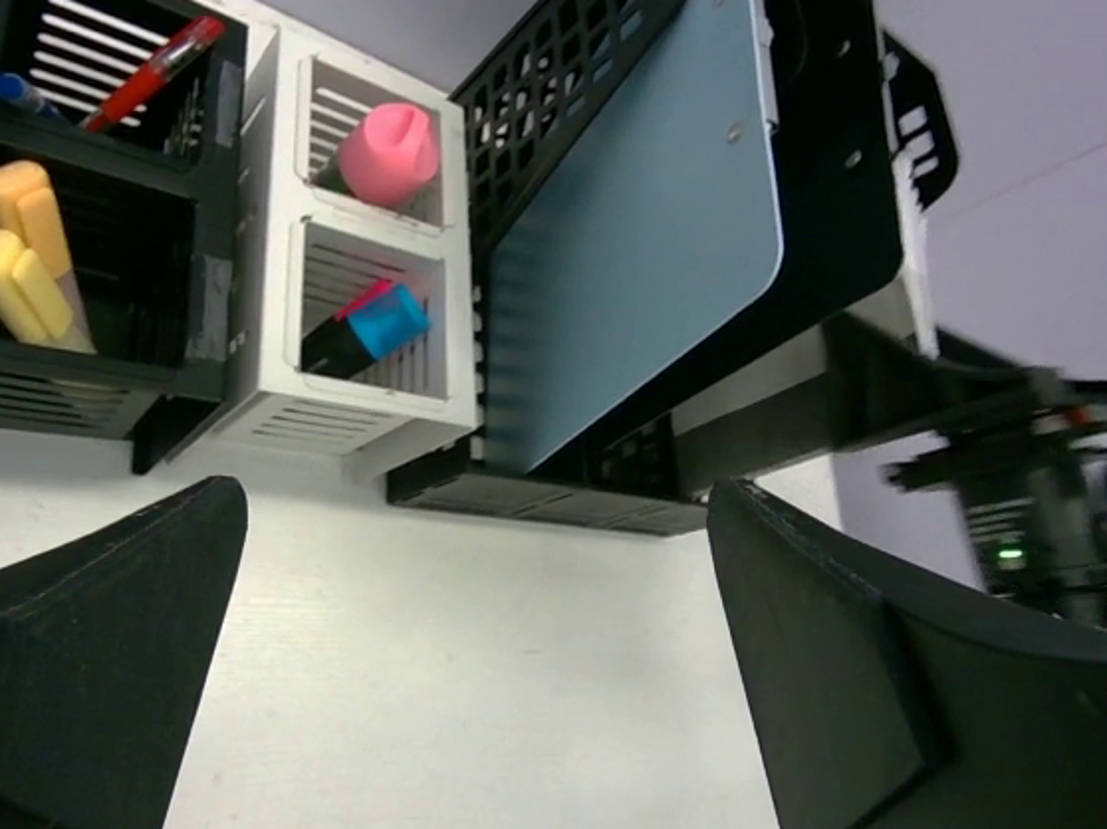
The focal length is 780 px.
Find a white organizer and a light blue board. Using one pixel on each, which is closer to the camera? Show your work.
White organizer: at (316, 246), depth ≈ 36.4 cm
Light blue board: at (647, 238), depth ≈ 32.3 cm
Compare the depths: 32.3 < 36.4
Closer: light blue board
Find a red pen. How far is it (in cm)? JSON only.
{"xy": [203, 30], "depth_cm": 33.5}
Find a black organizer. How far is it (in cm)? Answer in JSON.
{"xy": [48, 14], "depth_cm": 32.8}
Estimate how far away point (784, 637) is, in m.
0.110
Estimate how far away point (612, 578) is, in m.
0.565
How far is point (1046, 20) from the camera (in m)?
0.562
